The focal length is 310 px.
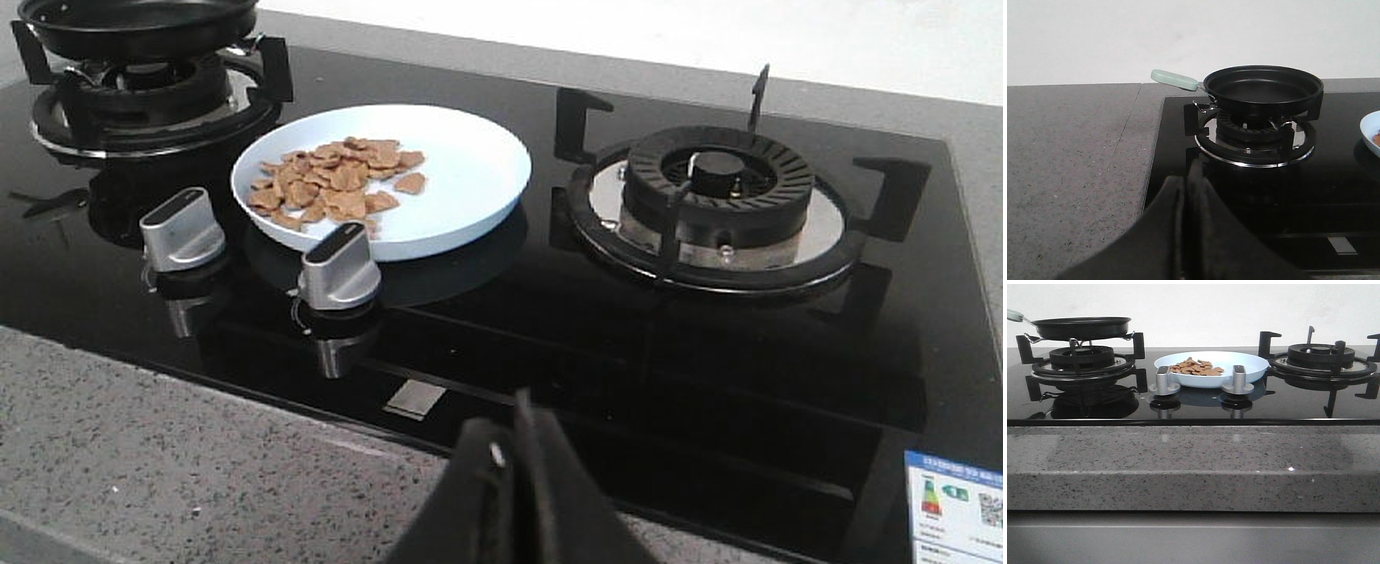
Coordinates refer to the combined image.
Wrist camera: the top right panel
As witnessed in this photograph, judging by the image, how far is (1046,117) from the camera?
57.4cm

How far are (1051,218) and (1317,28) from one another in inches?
24.37

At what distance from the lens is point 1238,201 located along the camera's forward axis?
0.36 metres

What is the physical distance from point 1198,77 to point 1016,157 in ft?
1.36

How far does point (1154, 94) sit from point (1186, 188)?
0.56 meters

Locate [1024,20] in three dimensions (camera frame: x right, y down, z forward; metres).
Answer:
(-0.354, -0.250, 0.649)

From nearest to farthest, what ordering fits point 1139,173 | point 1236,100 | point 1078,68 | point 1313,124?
1. point 1236,100
2. point 1139,173
3. point 1313,124
4. point 1078,68

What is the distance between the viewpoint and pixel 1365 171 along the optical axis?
400 millimetres

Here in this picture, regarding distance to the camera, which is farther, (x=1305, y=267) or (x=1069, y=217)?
(x=1069, y=217)

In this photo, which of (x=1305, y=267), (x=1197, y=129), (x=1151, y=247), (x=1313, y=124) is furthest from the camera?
(x=1313, y=124)

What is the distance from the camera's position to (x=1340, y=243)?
0.999ft

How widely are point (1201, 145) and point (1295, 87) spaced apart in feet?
0.56

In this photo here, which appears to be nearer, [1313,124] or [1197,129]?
[1197,129]

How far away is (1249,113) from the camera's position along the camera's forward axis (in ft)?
1.26

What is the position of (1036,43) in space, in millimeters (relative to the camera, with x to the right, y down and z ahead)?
(-340, -208, 676)

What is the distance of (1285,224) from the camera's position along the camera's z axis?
0.33 m

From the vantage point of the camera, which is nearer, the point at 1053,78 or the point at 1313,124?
the point at 1313,124

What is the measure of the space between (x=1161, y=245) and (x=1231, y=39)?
66.0 centimetres

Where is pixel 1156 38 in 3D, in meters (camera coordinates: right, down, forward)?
(-0.080, -0.221, 0.675)

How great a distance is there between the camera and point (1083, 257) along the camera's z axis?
0.30 meters

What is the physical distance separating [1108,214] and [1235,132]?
19.6 cm

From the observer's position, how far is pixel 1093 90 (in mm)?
692

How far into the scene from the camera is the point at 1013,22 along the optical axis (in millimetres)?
651
